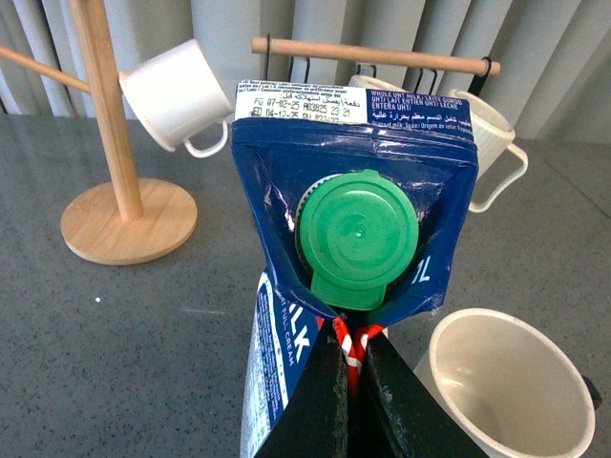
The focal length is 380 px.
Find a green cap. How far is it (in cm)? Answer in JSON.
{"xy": [357, 219], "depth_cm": 9.5}
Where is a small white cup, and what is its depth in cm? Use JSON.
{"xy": [493, 131], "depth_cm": 33.9}
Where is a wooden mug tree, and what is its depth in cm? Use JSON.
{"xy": [130, 219], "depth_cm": 37.6}
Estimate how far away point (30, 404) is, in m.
0.249
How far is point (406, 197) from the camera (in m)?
0.094
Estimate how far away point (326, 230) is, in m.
0.095
